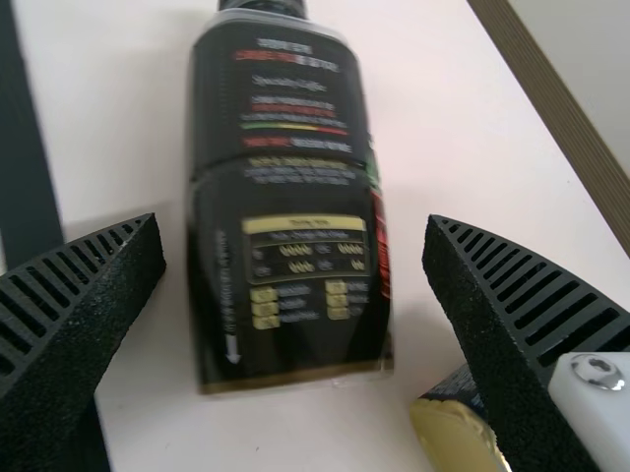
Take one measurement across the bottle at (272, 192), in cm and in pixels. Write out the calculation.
Actual size ≈ 5.7 cm
Edge pixels: (189, 198), (380, 186)
Size in the image = √((380 − 189)² + (198 − 186)²) = 191 px
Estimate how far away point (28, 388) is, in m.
0.06
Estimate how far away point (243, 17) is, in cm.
12.7
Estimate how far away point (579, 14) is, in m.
0.35
